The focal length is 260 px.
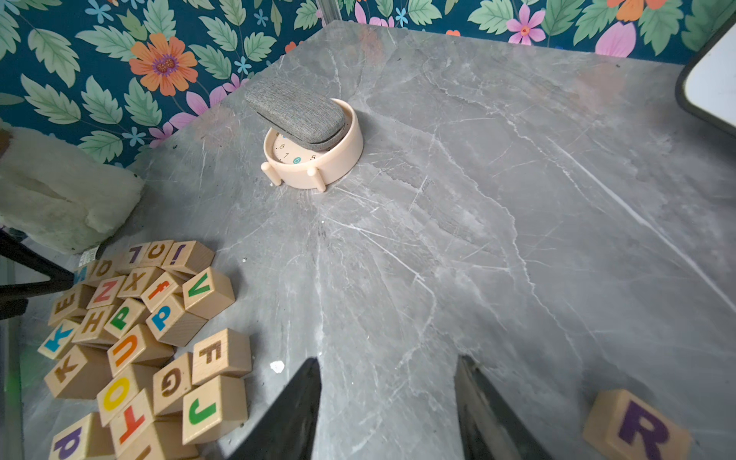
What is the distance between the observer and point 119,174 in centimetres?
35.9

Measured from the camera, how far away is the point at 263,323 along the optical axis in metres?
0.242

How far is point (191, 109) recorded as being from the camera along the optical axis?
533mm

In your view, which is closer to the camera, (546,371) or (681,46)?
(546,371)

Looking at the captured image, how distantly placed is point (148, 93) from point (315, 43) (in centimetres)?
33.9

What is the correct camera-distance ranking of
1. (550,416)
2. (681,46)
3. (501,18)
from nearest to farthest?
(550,416), (681,46), (501,18)

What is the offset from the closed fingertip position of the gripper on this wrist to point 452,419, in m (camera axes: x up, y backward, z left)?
(-0.073, -0.079, -0.049)

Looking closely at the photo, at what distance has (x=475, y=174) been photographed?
0.921 ft

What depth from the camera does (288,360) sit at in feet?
0.718

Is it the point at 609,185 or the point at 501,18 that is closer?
the point at 609,185

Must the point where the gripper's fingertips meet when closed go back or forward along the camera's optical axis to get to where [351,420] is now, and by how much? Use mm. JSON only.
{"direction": "forward", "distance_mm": 91}

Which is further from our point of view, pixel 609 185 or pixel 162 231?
pixel 162 231

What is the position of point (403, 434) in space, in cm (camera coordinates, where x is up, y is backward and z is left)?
(-13.4, -17.6, -1.6)

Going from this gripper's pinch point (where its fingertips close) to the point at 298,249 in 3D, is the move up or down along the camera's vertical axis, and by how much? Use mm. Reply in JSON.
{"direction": "up", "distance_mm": 25}

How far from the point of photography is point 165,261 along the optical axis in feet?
0.891

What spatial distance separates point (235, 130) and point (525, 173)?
0.446m

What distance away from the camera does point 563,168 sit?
0.858 feet

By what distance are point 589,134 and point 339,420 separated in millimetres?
350

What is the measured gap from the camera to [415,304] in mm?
220

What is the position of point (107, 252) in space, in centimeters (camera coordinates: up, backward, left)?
(-3.5, -34.4, 36.4)

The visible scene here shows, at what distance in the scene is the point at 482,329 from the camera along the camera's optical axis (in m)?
0.199

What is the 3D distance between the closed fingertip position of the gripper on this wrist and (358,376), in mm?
122

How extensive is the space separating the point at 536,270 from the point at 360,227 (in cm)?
16.5

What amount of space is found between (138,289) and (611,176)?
47.3 cm

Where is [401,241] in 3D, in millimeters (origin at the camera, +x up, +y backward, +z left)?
(-16, -256, -22)

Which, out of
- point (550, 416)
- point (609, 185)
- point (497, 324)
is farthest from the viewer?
point (609, 185)

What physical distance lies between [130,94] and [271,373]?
54.7 cm
